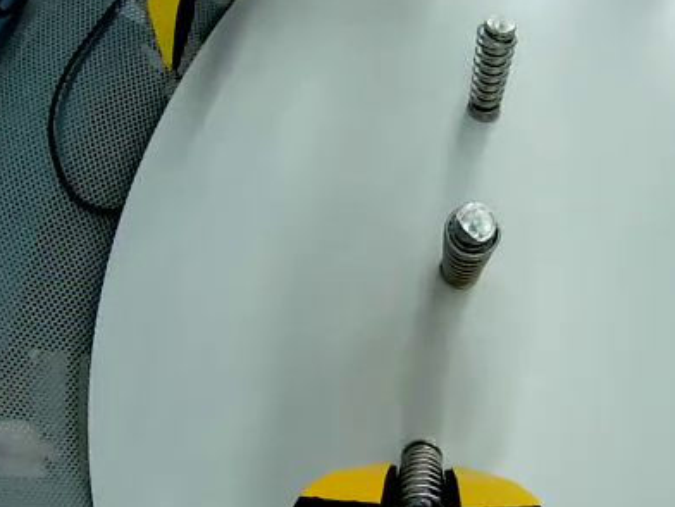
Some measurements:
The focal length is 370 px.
Estimate the camera's range to point (x=329, y=107). No need to be exact.
182 mm
depth of point (x=276, y=173)
No need to be exact.
179 mm
What's the depth to point (x=472, y=145)? No need to be exact.
157 mm
Give the 3D distance separating point (x=276, y=173) and point (x=257, y=383). No need to be exact.
100 mm
In the actual world, point (x=224, y=347) is how far from point (x=472, y=145)? No need to be exact.
149 mm
Work out how far point (x=427, y=464) is from the camera's viewpoint. No need to be exact.
96 mm
distance camera point (x=224, y=347)
No need to be exact.
163 mm
Is it more than 300 mm from the camera to point (x=470, y=173)? Return a boolean.
false
